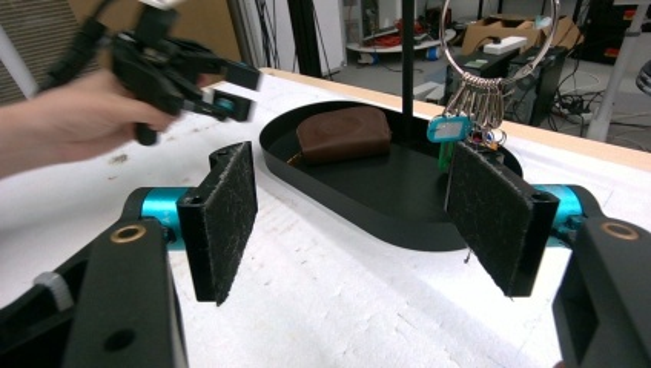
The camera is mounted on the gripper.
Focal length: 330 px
pixel <512, 261> depth (cm)	7.8
pixel <355, 111> z-depth (cm)	41.5
Euclidean pixel <438, 124>–pixel <355, 111> (cm)	15.2
deeper object, pixel <438, 124> vs pixel <171, 201>	pixel <438, 124>
